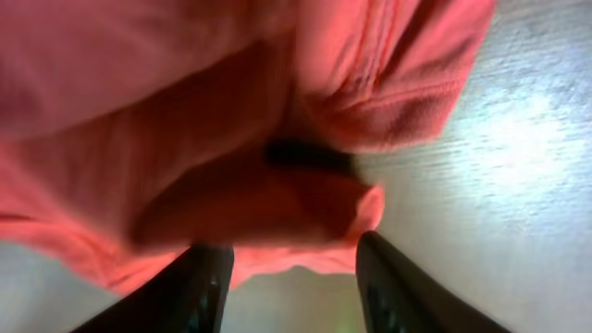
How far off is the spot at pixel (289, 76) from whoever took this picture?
Approximately 9.9cm.
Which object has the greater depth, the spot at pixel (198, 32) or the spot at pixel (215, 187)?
The spot at pixel (215, 187) is further.
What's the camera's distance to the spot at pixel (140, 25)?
About 9.7cm.
